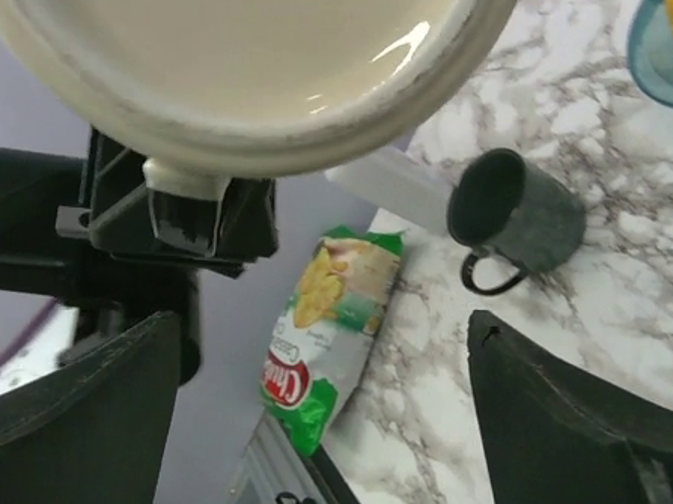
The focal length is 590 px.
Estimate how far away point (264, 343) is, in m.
0.842
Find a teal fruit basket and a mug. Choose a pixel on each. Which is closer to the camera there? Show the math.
Teal fruit basket: at (669, 71), depth ≈ 42.3 cm
Mug: at (518, 197), depth ≈ 46.7 cm
Compare the depths: 42.3 < 46.7
Answer: teal fruit basket
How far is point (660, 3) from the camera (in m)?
0.429
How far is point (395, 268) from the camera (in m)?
0.700
